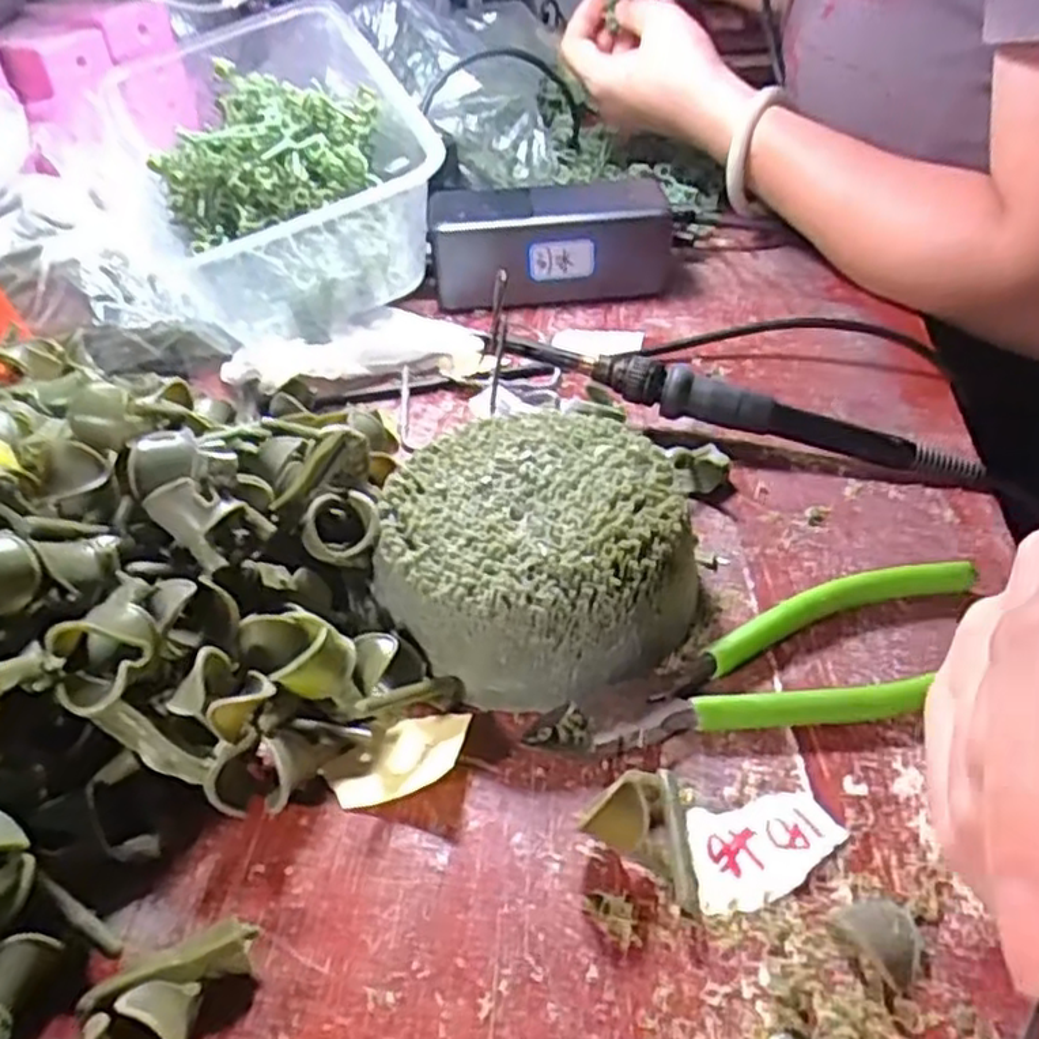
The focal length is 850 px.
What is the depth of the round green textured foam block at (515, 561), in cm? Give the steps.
Endpoints: (373, 561), (696, 561)
True size ≈ 10.9 cm
Size in the image = 696 − 373 = 323 px
Distance from the camera = focal length × true size / size in the image = 850 × 10.9 / 323 = 28.7 cm
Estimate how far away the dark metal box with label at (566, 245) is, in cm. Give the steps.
Endpoints: (432, 252), (672, 236)
True size ≈ 13.2 cm
Size in the image = √((672 − 432)² + (252 − 236)²) = 241 px
Distance from the camera = focal length × true size / size in the image = 850 × 13.2 / 241 = 46.6 cm
